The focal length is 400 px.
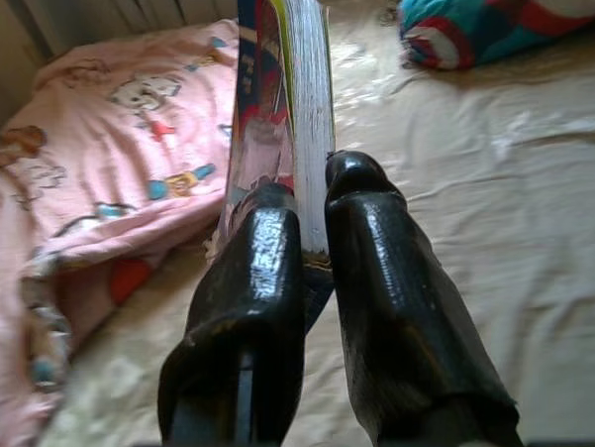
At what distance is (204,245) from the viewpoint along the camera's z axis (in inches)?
23.60

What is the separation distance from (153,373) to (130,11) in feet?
4.027

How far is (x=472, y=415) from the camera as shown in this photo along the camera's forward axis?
64mm

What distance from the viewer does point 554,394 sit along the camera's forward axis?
391 millimetres

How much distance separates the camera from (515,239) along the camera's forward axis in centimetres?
53.3

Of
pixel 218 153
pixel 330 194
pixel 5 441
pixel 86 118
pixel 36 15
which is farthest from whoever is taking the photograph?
pixel 36 15

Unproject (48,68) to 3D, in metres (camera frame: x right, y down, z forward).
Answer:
(-0.704, -0.435, 1.096)

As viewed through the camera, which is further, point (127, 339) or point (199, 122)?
point (199, 122)

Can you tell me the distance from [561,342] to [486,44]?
2.065ft

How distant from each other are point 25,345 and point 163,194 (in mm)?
291

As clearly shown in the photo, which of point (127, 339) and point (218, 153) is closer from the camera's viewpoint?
point (127, 339)

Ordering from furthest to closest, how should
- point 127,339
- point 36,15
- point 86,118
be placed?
point 36,15, point 86,118, point 127,339

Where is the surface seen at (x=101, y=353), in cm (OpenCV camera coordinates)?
(-24.7, 16.3, 48.8)

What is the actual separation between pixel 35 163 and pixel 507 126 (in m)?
0.921

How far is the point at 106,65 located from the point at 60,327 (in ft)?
2.842

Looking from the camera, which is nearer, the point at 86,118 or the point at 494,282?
the point at 494,282

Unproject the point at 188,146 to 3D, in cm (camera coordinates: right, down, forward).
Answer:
(-21.8, -15.2, 77.4)

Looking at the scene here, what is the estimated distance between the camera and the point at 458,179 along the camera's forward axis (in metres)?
0.633

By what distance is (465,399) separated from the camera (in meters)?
0.066

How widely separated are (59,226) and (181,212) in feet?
0.758

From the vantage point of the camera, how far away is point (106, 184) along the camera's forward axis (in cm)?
72.1

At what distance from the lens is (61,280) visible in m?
0.491

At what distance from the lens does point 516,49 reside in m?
0.823
